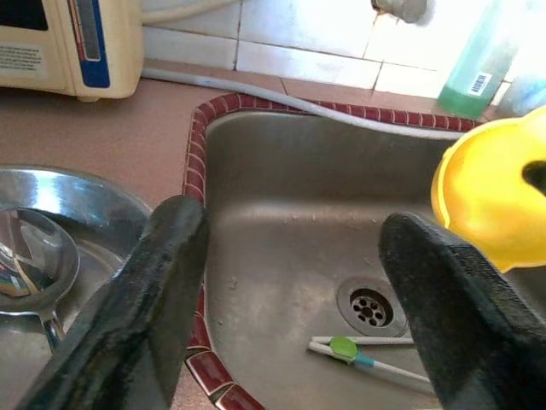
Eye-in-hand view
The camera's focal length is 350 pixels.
Work out how far the spot at <230, 300> is from the camera's viewpoint.
A: 607 millimeters B: 362 millimeters
=> B: 362 millimeters
Let me know the depth of the ladle at pixel <30, 266>.
A: 171 millimeters B: 87 millimeters
=> A: 171 millimeters
In the actual world, the spot at <258, 219> is how far from the toothbrush at pixel <363, 360>?
A: 203 millimeters B: 105 millimeters C: 392 millimeters D: 55 millimeters
=> A: 203 millimeters
depth of the toothbrush at pixel <363, 360>
A: 343 millimeters B: 750 millimeters C: 1637 millimeters D: 157 millimeters
=> A: 343 millimeters
Estimate the camera's range to the drain at pixel <368, 306>.
A: 404 millimeters B: 226 millimeters
=> A: 404 millimeters
